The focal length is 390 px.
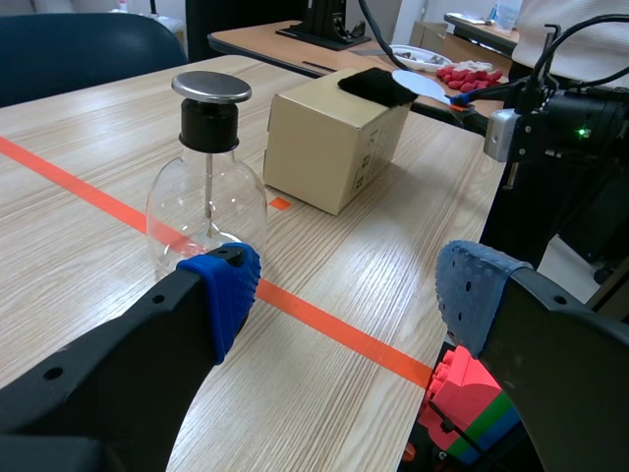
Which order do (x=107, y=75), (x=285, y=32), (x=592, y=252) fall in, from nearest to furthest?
1. (x=107, y=75)
2. (x=285, y=32)
3. (x=592, y=252)

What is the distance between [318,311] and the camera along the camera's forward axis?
316 mm

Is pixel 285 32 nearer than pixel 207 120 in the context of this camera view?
No

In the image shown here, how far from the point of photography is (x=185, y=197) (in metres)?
0.267

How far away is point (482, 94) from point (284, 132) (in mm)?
218

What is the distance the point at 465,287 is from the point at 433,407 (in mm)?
186

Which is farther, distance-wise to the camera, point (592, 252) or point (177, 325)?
point (592, 252)

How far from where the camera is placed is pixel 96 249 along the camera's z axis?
329 mm

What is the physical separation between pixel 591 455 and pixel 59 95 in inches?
26.75

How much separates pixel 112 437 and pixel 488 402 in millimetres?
231

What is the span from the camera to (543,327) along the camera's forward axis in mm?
85

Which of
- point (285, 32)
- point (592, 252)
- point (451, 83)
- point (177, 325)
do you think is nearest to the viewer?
point (177, 325)

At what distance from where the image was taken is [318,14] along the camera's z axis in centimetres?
100.9

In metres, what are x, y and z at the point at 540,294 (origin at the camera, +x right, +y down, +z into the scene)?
(0.051, 0.012, 0.088)

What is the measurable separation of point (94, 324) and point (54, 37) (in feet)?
1.762

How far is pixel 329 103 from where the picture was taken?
385mm

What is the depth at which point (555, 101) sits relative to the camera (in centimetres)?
33.6

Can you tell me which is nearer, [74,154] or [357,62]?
[74,154]

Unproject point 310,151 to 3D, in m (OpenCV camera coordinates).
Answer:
(-0.008, -0.093, 0.391)

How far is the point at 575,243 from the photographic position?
1.732m

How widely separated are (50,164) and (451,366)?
0.442 metres

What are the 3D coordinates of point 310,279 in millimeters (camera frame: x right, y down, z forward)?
(-7, 31, 343)

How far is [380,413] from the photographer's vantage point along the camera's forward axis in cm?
25.6
